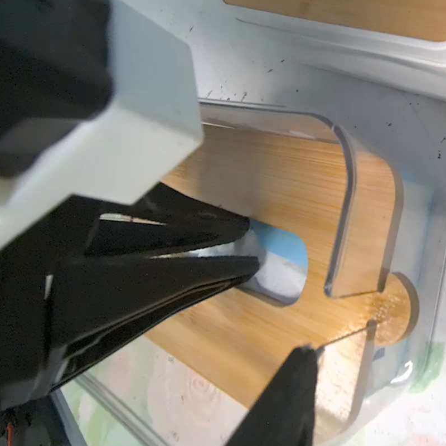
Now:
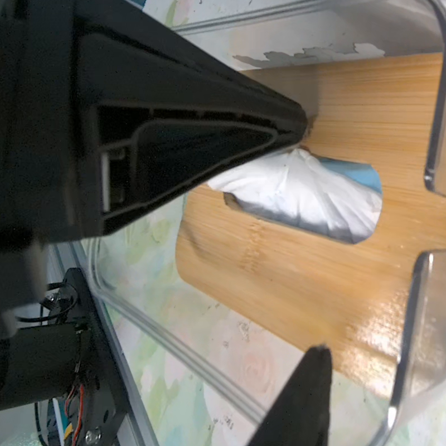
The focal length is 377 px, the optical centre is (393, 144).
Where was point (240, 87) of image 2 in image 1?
moved
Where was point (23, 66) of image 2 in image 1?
moved
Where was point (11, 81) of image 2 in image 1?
moved
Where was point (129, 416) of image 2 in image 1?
out of view
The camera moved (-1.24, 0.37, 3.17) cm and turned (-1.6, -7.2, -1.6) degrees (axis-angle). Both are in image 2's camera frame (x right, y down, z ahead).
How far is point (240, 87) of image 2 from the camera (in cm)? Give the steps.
In image 1: it moved, so can't triangulate
Estimated depth ≈ 13.0 cm
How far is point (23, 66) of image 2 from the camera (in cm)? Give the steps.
In image 1: it moved, so can't triangulate
Estimated depth ≈ 8.9 cm
